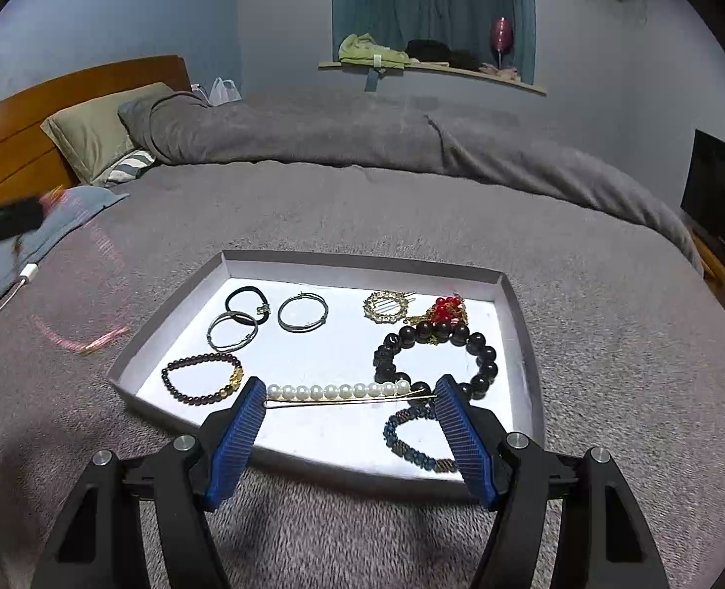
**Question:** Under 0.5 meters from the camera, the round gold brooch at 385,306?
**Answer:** yes

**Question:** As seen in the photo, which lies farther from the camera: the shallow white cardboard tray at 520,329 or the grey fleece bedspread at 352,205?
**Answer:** the grey fleece bedspread

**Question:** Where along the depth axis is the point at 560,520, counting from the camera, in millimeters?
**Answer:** 115 millimeters

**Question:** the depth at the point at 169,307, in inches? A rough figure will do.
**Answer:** 9 inches

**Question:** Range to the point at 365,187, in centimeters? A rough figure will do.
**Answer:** 54 centimeters

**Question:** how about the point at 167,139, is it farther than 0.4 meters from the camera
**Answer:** yes

